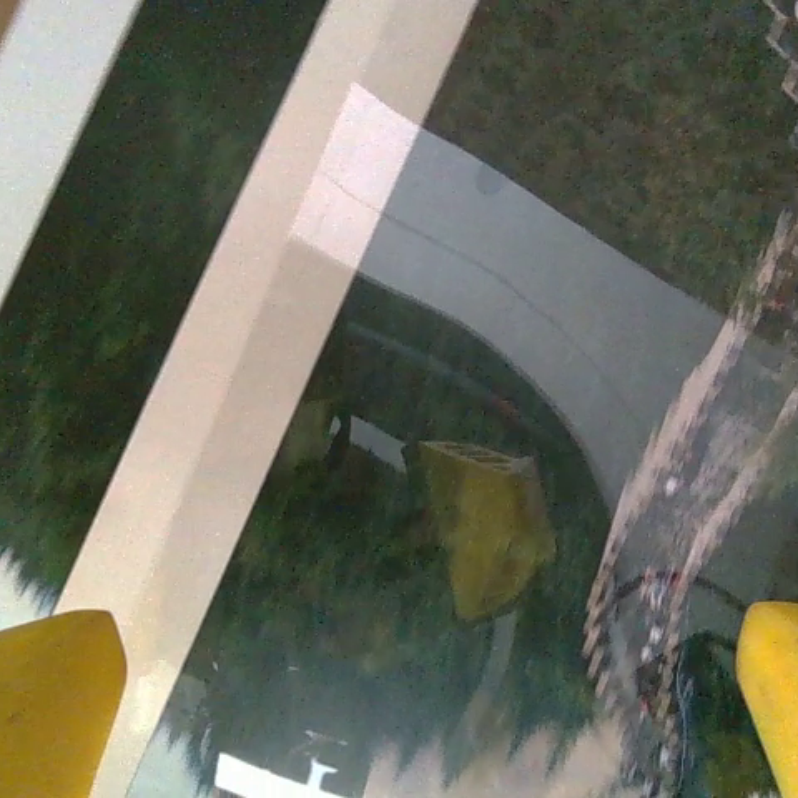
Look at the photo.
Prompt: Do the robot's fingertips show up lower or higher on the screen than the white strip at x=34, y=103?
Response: lower

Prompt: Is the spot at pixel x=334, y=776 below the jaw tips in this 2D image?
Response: yes

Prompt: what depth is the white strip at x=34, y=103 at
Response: 11.2 cm

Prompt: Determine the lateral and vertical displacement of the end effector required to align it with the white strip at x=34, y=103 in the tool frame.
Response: left: 6.9 cm; up: 7.0 cm

